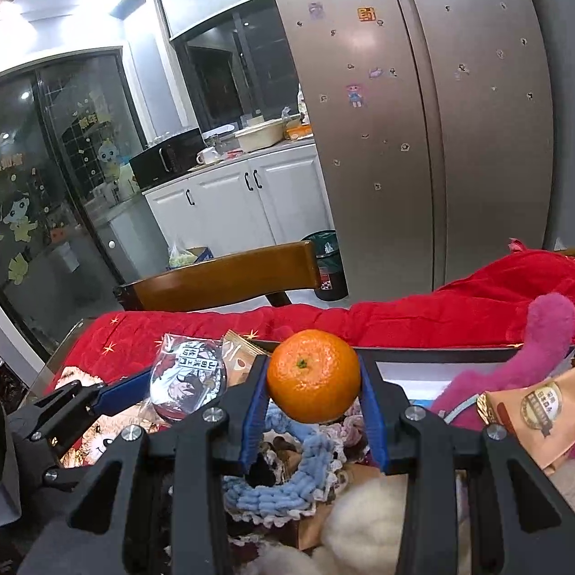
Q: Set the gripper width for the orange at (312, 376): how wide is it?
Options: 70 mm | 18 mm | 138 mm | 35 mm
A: 35 mm
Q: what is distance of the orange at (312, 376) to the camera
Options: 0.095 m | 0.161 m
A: 0.095 m
